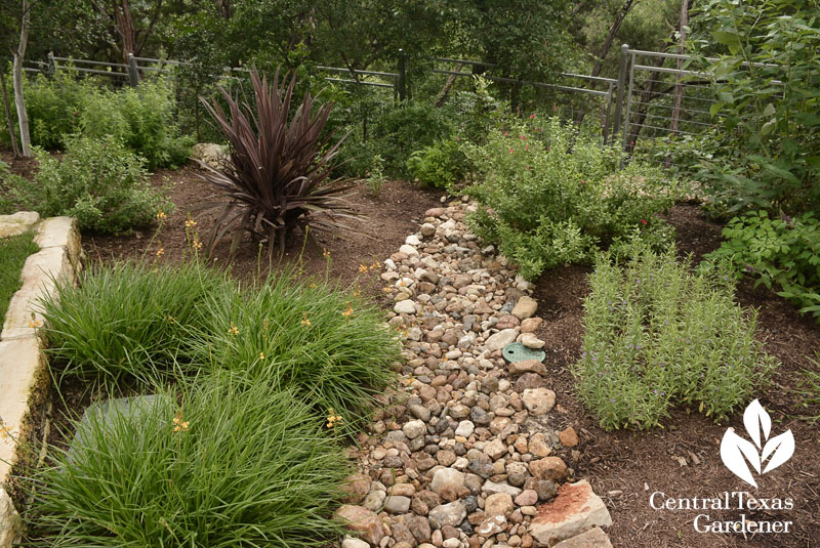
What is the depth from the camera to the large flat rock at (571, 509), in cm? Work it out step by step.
Opposite edges: (529, 530), (605, 504)
Actual size parallel to the image plane ≈ 33.4 cm
Apparent size = sqrt((605 - 529)^2 + (530 - 504)^2) = 80 px
Focal length ≈ 600 px
Distance from the camera = focal length * actual size / apparent size = 600 * 33.4 / 80 = 250.5 cm
